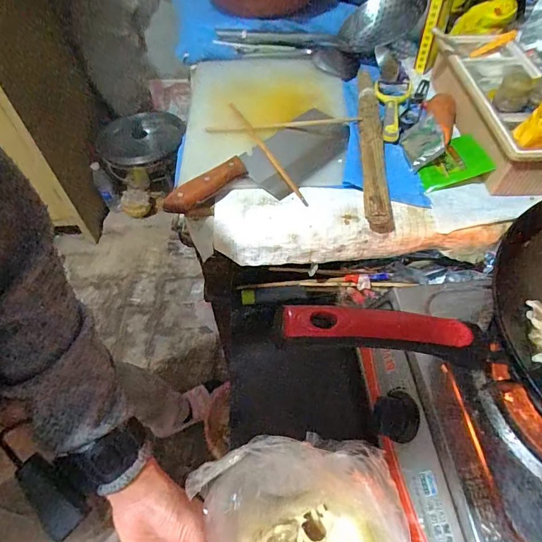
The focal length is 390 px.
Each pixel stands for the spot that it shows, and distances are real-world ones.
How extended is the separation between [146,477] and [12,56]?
6.438ft

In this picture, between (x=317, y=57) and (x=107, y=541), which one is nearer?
(x=317, y=57)

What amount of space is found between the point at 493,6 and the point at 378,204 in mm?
519

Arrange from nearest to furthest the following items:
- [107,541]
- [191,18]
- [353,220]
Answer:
[353,220], [107,541], [191,18]

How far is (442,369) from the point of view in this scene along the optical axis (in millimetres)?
419

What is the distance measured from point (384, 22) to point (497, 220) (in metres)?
0.457

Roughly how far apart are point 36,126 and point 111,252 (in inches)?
24.58

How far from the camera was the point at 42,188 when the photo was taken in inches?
68.80

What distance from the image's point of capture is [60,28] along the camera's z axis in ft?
5.524

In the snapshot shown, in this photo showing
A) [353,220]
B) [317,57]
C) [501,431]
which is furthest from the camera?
[317,57]

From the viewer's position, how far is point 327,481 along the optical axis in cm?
32.2

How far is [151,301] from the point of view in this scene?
4.980 ft

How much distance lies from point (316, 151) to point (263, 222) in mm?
147

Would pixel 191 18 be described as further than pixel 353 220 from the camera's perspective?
Yes

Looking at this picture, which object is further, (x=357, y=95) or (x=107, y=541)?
(x=107, y=541)

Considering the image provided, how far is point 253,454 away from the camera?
0.324 meters

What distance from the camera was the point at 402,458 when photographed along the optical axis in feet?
1.353

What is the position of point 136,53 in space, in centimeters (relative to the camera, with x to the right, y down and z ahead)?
(-58.2, -94.0, 167.6)

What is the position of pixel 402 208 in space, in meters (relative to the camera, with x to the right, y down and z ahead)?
(0.176, -0.083, 0.517)

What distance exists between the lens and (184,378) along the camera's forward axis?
1.267m

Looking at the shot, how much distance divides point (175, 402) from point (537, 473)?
3.335ft

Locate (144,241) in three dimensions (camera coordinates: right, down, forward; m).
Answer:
(-0.554, -0.129, 1.702)

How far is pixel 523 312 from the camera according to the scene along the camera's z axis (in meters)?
0.397
